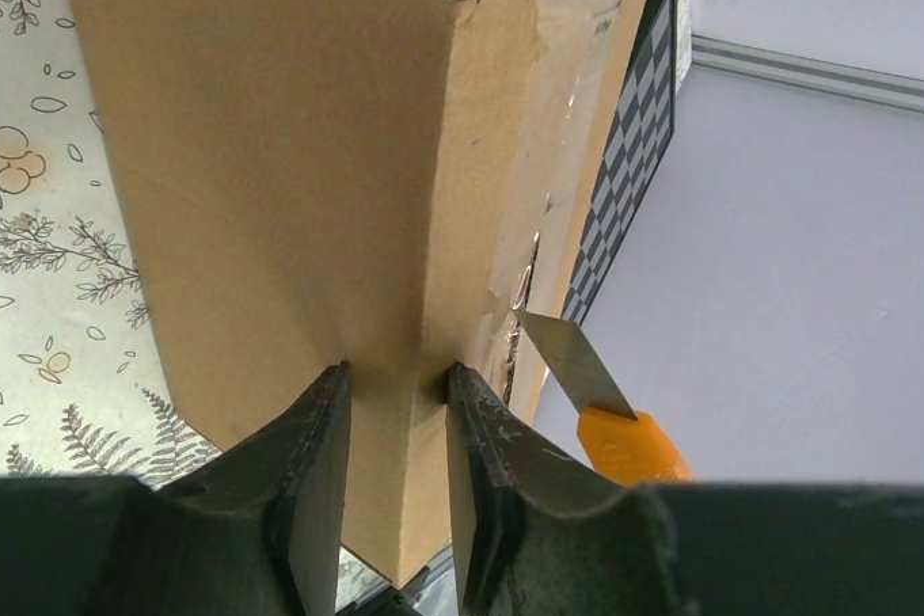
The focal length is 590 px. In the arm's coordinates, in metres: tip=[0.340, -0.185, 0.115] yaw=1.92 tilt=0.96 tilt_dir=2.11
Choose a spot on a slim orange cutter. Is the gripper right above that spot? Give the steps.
Slim orange cutter: pixel (631, 451)
Spot straight below the gripper: (403, 377)
Offset right in the image ≈ 0.024 m
Offset up in the image ≈ -0.014 m
Image right, in the arm's axes = (cos(yaw), sin(yaw)) = (cos(1.92), sin(1.92)) = (-0.342, 0.940)
Image up, in the arm's axes = (-sin(yaw), cos(yaw)) = (-0.940, -0.342)
Move = offset right · image right + offset up · image up = 0.024 · (-0.342, 0.940) + (-0.014) · (-0.940, -0.342) = (0.005, 0.027) m
New position = tip + move = (0.340, -0.185) + (0.005, 0.027) = (0.345, -0.158) m
Length of the move = √(0.005² + 0.027²) = 0.027 m
Lined up (within 0.02 m)? 0.027 ≥ 0.02, so no
